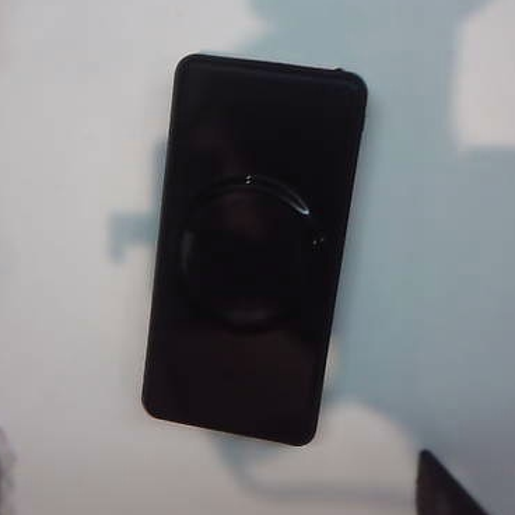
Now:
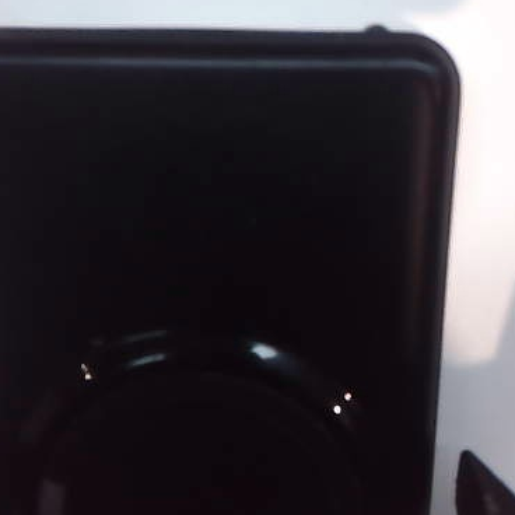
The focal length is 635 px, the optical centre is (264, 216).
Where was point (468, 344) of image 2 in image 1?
[371, 211]
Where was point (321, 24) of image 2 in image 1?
[322, 64]
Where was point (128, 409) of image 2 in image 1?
[224, 202]
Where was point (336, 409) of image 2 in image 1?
[305, 214]
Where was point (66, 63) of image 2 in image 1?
[223, 67]
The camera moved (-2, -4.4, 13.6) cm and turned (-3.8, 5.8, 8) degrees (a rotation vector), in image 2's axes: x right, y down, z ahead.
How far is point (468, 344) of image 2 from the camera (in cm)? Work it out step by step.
Same point in image 1: (371, 211)
Lens distortion: small
Without the rotation = (371, 211) rotated by (3.8, -5.8, -8) degrees = (302, 159)
Disparity in y = 159 - 344 = -185 px
Pixels from centre = 159 - 216 = -57 px
Depth = (focal length * move down - pixels from centre * move ahead) / disparity = (635 * (-4.4) - (-57) * 13.6) / (-185) = (-2794 - (-775.2)) / (-185) = -2018.8 / (-185) = 10.9 cm
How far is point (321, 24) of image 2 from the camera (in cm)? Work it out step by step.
Same point in image 1: (322, 64)
Lens distortion: small
Without the rotation = (322, 64) rotated by (3.8, -5.8, -8) degrees = (233, 17)
Disparity in x = 233 - 321 = -88 px
Pixels from centre = 233 - 264 = -31 px
Depth = (focal length * move right - pixels from centre * move ahead) / disparity = (635 * (-2) - (-31) * 13.6) / (-88) = (-1270 - (-421.6)) / (-88) = -848.4 / (-88) = 9.6 cm
